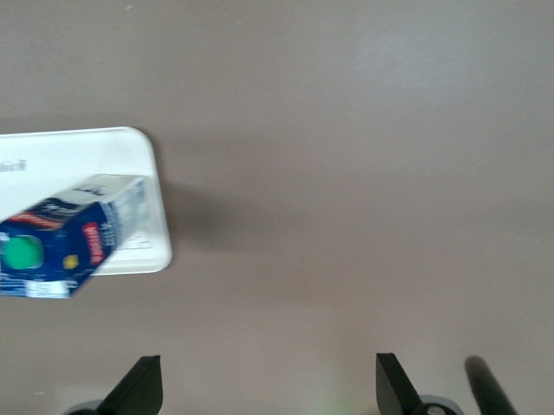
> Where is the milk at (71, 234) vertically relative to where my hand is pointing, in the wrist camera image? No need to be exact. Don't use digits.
Up: twenty-nine millimetres
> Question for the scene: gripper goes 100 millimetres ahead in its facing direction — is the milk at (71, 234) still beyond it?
Yes
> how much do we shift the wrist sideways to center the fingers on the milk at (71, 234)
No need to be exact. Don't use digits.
Left: two hundred eight millimetres
